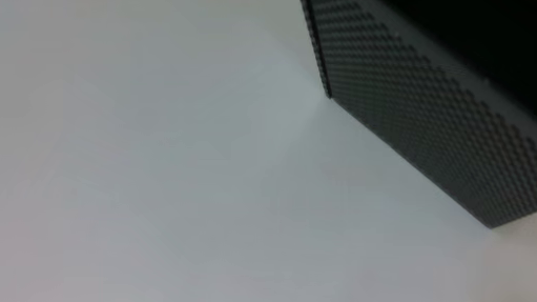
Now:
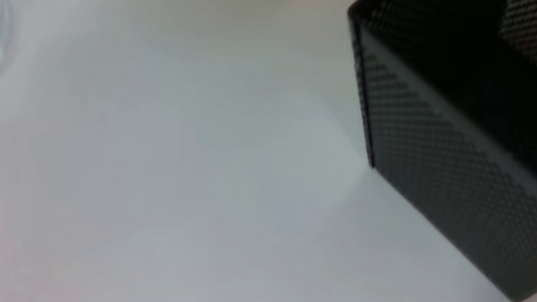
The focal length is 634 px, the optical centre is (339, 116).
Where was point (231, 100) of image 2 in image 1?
[165, 34]
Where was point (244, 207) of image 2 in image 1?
[192, 153]
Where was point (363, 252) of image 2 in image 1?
[326, 189]
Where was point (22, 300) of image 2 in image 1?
out of view
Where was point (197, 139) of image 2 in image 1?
[130, 81]
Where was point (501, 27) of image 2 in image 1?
out of view
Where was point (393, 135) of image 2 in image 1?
[349, 63]
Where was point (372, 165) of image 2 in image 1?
[328, 94]
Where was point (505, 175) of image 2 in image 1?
[481, 104]
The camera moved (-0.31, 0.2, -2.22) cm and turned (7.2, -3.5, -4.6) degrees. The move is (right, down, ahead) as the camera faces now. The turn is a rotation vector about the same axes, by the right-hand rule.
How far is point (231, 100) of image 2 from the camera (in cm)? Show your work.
In image 1: (165, 34)
Lens distortion: small
Corrected for the turn = (165, 34) rotated by (-7.2, 3.5, 4.6) degrees = (211, 103)
Parallax in x = 211 − 231 = -20 px
Pixels from centre = 211 − 339 = -128 px
Depth = (focal length × move right − pixels from centre × move ahead) ÷ parallax = (634 × (-0.31) − (-128) × (-2.22)) ÷ (-20) = (-196.54 − 284.16) ÷ (-20) = -480.7 ÷ (-20) = 24.0 cm
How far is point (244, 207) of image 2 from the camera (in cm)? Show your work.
In image 1: (192, 153)
Lens distortion: small
Corrected for the turn = (192, 153) rotated by (-7.2, 3.5, 4.6) degrees = (225, 222)
Parallax in x = 225 − 244 = -19 px
Pixels from centre = 225 − 339 = -114 px
Depth = (focal length × move right − pixels from centre × move ahead) ÷ parallax = (634 × (-0.31) − (-114) × (-2.22)) ÷ (-19) = (-196.54 − 253.08) ÷ (-19) = -449.62 ÷ (-19) = 23.7 cm
